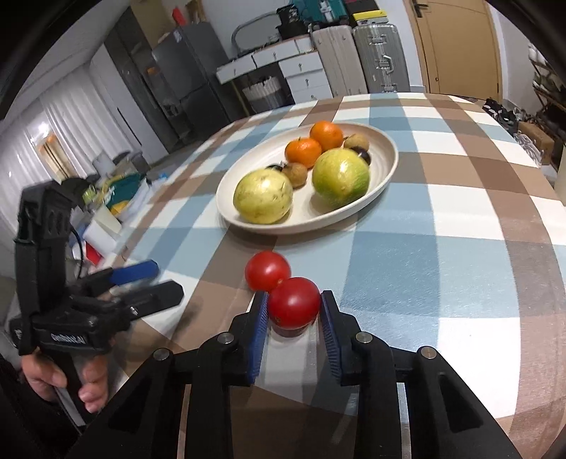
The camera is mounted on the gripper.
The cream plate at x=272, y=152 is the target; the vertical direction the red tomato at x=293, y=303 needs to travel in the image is up.
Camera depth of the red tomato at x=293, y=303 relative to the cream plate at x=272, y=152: closer.
